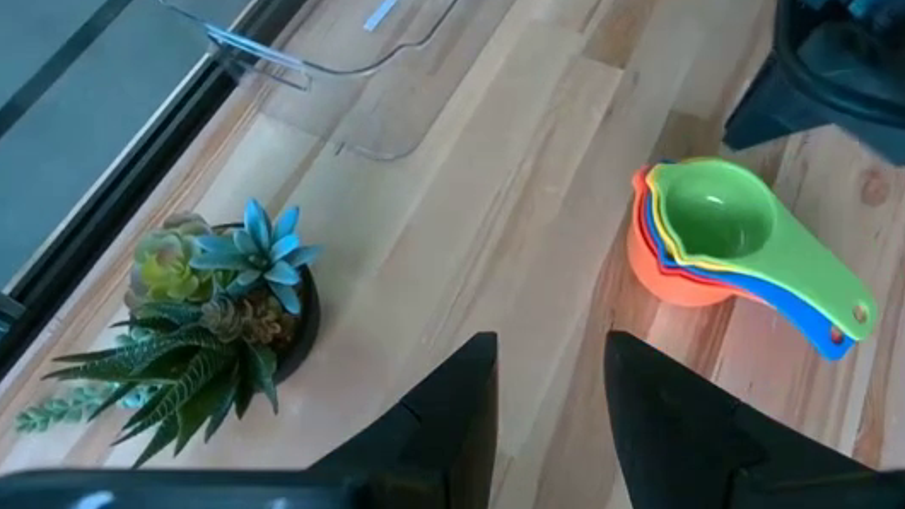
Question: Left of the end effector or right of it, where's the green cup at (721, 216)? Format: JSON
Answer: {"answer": "right"}

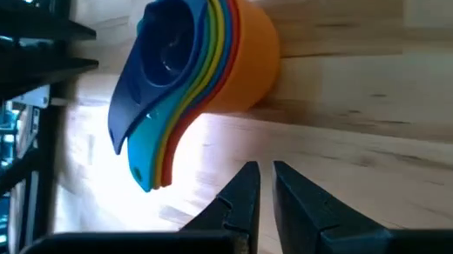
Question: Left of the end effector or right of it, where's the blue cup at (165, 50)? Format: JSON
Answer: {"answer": "left"}

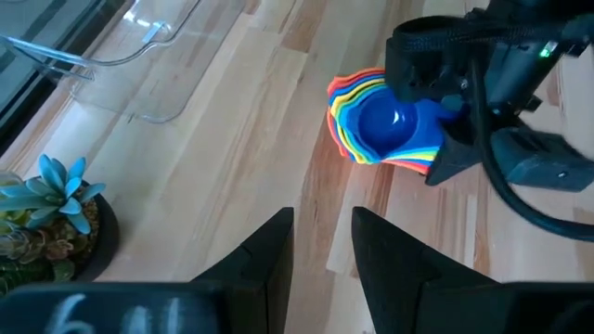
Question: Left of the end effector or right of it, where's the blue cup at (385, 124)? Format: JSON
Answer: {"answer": "right"}

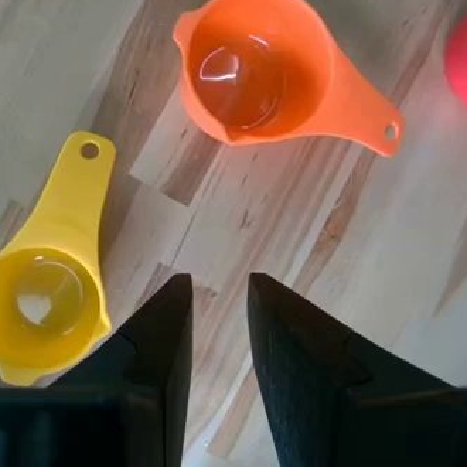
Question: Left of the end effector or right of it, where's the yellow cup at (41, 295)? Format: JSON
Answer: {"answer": "left"}

